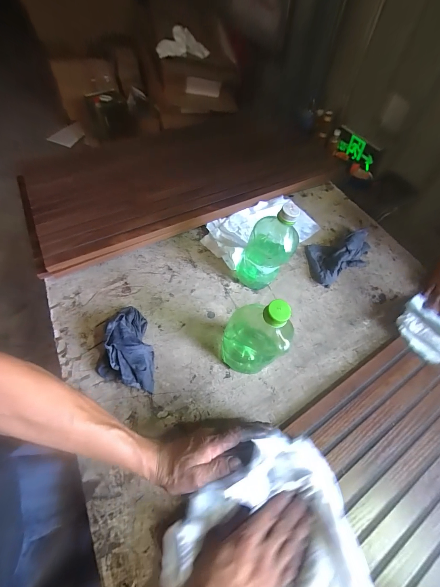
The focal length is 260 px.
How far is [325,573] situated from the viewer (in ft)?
1.037

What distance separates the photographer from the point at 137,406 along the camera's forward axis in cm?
43.5

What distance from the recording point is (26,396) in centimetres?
28.7

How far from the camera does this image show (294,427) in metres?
0.414

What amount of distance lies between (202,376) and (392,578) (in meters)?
0.348

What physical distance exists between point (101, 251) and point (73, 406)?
315 millimetres

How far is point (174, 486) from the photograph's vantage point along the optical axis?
1.085ft

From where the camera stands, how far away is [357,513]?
1.181 ft

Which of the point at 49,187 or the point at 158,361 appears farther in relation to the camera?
the point at 49,187

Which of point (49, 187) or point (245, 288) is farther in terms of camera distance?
point (49, 187)

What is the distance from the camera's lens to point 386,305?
548 mm

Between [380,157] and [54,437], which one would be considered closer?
[54,437]

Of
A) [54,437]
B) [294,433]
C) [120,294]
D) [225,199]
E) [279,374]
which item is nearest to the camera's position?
[54,437]

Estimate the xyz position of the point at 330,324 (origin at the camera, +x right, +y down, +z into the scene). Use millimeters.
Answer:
(217, 61, 522)

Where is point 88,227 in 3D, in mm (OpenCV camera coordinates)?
(-282, -141, 567)

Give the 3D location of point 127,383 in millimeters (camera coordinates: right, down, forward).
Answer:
(-148, 145, 426)

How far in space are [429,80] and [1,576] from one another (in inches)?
63.12

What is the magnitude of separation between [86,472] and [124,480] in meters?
0.055

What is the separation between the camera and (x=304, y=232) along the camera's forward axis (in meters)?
0.641

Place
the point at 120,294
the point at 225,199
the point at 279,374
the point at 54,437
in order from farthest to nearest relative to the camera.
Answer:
1. the point at 225,199
2. the point at 120,294
3. the point at 279,374
4. the point at 54,437

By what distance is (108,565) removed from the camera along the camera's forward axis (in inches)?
13.30

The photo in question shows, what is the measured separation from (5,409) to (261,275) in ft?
1.359

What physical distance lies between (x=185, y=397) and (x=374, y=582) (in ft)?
1.076
